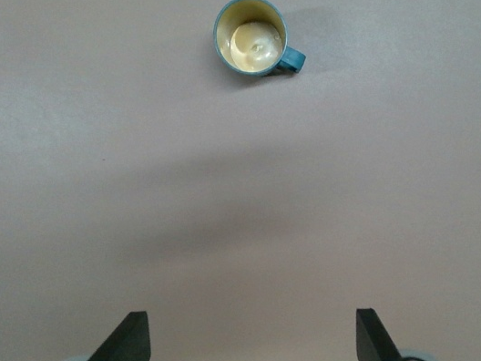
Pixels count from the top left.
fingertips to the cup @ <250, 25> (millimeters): 405
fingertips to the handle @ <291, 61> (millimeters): 363
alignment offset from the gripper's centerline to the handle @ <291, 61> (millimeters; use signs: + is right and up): [32, 185]
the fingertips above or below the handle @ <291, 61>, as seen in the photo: below
